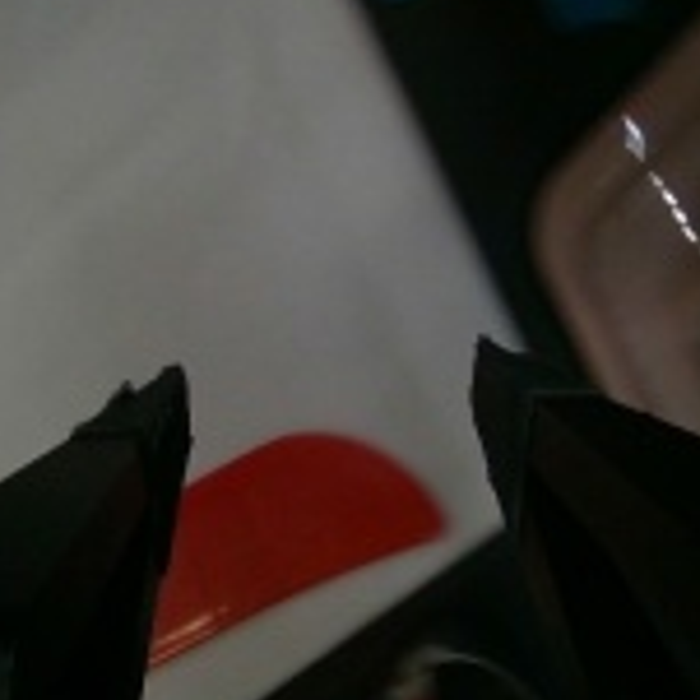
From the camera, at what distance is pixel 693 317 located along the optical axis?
225mm

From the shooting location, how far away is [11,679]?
69 mm

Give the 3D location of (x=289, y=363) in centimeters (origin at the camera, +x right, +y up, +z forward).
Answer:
(-2.0, -0.3, 24.5)

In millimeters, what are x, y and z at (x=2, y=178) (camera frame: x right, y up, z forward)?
(-131, 48, 262)

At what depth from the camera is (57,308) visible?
0.848 ft

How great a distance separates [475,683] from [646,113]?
141mm

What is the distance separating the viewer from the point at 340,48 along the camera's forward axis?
24.0 centimetres

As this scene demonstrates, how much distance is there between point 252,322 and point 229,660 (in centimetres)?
8.7

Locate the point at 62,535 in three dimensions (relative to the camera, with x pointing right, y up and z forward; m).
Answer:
(-0.034, -0.017, 0.085)

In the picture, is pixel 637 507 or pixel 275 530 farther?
pixel 275 530

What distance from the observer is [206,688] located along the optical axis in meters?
0.251

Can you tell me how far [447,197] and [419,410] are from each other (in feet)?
0.172

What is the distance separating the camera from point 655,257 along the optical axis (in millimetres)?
228

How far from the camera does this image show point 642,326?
22.9 centimetres

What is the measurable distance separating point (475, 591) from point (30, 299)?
0.572 feet

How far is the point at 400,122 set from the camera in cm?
23.8

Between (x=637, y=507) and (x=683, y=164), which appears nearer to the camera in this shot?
(x=637, y=507)

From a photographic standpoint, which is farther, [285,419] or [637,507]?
[285,419]

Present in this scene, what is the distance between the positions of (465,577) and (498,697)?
29 mm

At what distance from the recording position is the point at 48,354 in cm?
25.9
